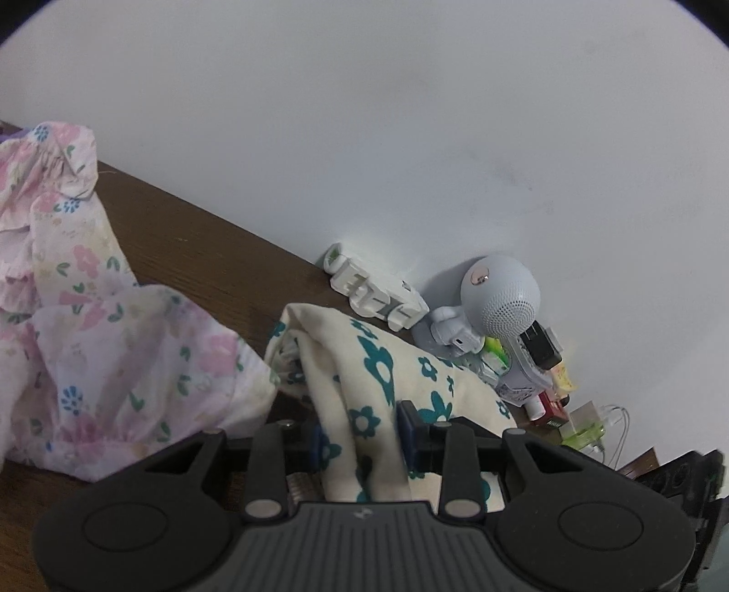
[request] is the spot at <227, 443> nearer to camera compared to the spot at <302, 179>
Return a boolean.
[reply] True
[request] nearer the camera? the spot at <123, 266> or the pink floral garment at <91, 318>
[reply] The pink floral garment at <91, 318>
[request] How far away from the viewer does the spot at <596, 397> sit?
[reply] 73.2 cm
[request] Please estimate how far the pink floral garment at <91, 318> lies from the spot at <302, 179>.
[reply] 19.8 cm
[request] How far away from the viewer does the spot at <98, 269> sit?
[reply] 11.0 cm
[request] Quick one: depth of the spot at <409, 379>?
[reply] 16.3 cm
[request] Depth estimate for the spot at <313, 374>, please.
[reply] 14.1 cm
